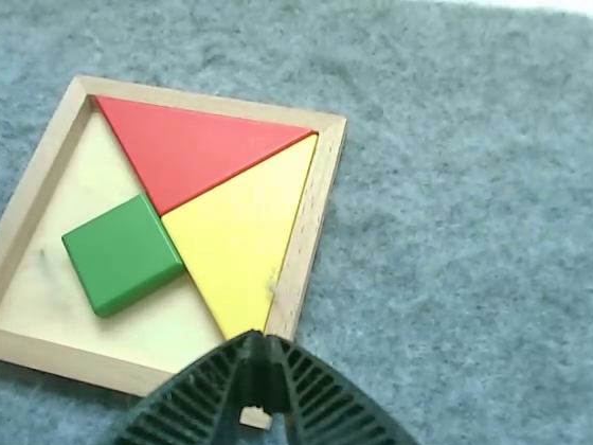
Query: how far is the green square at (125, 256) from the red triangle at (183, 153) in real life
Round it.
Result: It comes to 0.05 metres.
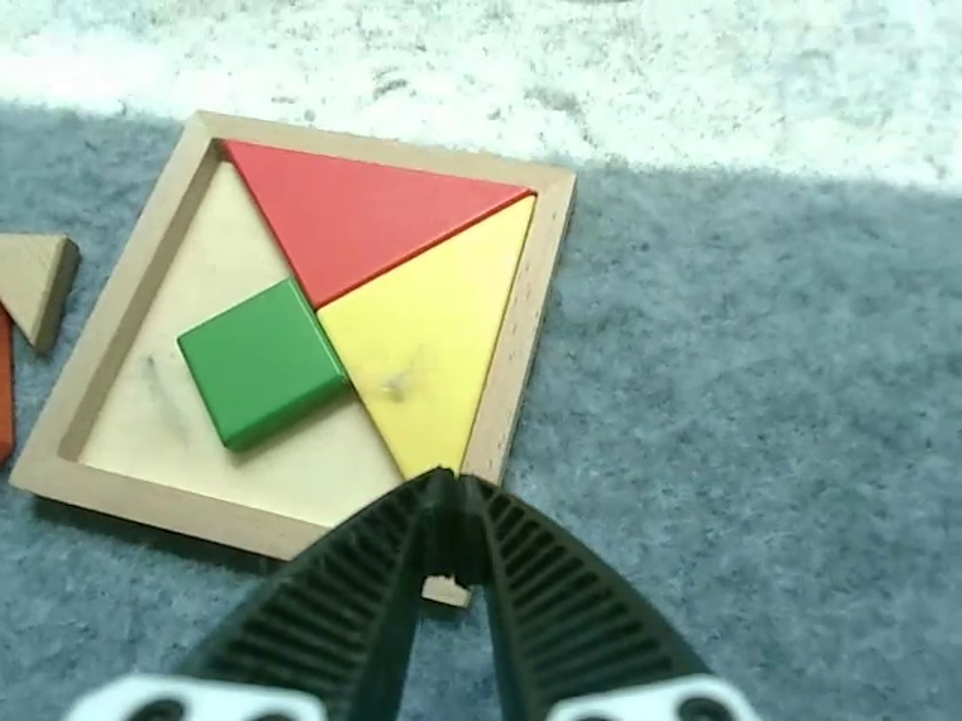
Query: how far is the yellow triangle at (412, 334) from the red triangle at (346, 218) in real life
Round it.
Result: It comes to 0.04 metres.
